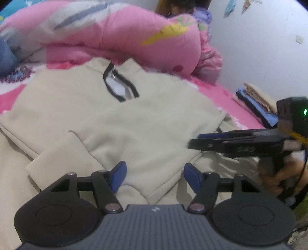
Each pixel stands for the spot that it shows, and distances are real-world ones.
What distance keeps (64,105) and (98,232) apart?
9.43 inches

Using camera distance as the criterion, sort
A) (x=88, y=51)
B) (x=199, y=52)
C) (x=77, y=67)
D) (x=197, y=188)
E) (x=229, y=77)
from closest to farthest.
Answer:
1. (x=197, y=188)
2. (x=77, y=67)
3. (x=88, y=51)
4. (x=199, y=52)
5. (x=229, y=77)

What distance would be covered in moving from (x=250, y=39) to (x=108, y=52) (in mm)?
1609

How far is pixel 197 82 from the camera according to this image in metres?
0.67

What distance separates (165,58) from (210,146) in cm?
46.3

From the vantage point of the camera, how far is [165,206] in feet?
0.20

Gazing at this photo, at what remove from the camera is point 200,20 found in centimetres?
82.1

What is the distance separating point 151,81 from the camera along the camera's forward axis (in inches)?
16.07

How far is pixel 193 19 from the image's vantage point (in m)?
0.51

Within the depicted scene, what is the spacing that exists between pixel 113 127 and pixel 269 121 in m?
0.65

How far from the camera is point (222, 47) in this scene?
1444mm

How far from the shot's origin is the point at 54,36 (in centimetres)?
30.4

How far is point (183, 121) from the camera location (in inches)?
11.10

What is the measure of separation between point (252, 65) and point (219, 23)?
80.1 cm

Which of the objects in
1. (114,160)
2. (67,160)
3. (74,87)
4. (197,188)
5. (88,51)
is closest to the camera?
(197,188)

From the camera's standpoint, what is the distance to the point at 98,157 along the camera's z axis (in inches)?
5.98

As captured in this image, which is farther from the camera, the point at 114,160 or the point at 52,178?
the point at 114,160

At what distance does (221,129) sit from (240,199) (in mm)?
280

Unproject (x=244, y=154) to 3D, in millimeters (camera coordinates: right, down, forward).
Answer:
(111, 27, 154)

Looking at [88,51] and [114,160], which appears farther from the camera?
[88,51]

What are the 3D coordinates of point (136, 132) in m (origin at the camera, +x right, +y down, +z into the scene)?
(-0.027, 0.001, 0.204)

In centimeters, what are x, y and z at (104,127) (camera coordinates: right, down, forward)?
(-6.5, -0.5, 17.7)

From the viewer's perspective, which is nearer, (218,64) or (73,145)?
(73,145)
